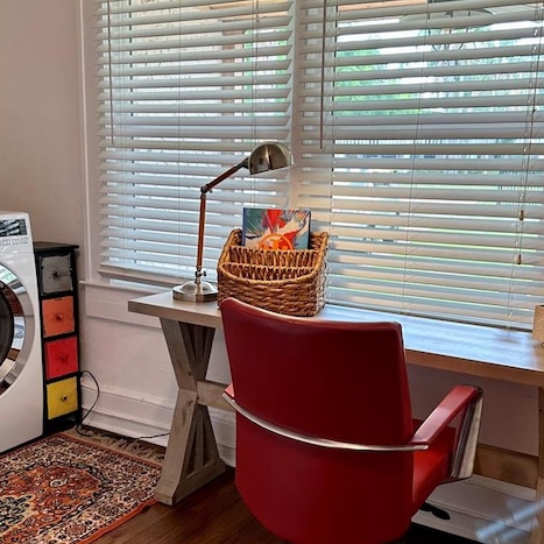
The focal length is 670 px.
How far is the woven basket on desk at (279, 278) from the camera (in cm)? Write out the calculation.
Edges: (217, 273), (325, 273)
Real size ≈ 35.8 cm
Apparent size = 325 - 217 = 108 px
Depth = focal length * real size / apparent size = 670 * 35.8 / 108 = 222.1 cm
